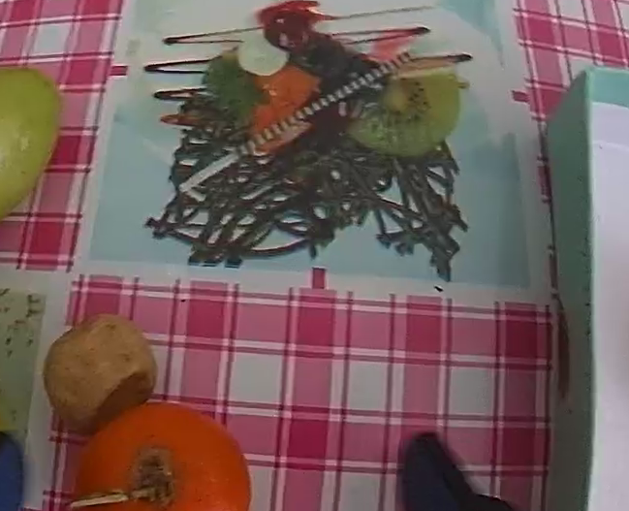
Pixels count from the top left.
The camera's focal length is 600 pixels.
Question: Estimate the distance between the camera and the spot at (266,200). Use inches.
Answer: About 5.9 inches

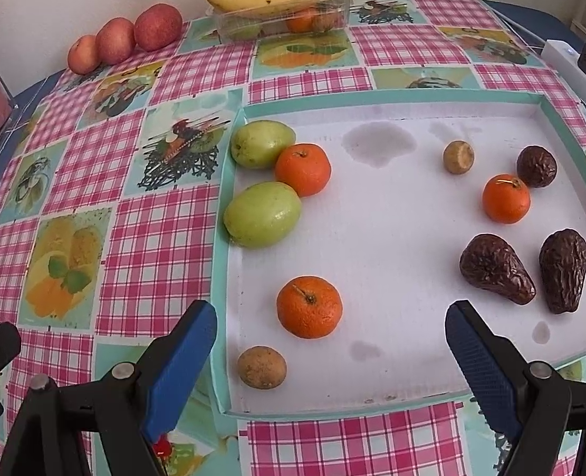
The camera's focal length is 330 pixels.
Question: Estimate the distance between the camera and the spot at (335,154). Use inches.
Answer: About 9.8 inches

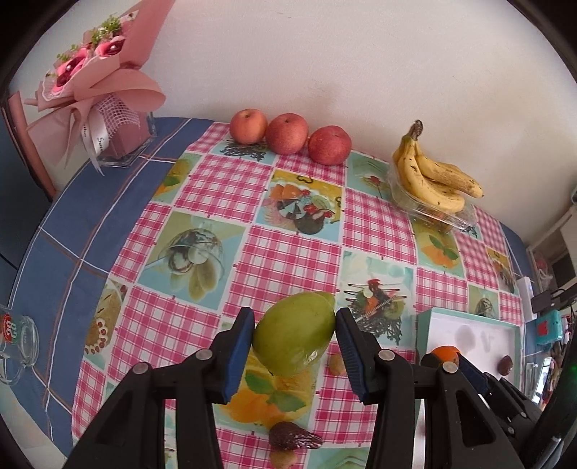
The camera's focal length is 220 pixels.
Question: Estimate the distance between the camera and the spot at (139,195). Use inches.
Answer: About 11.2 inches

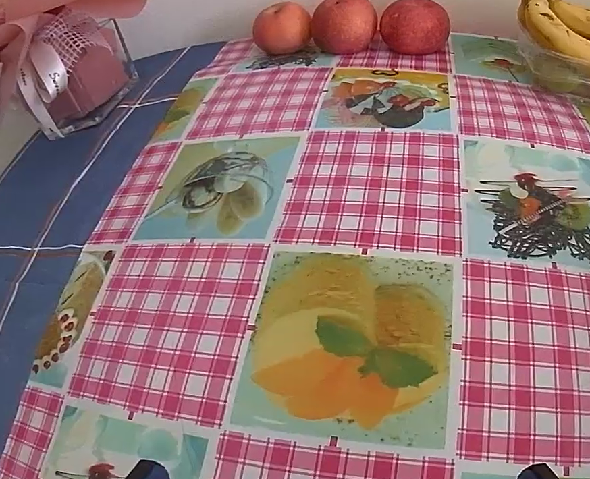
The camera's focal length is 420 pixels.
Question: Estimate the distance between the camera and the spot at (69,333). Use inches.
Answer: About 10.6 inches

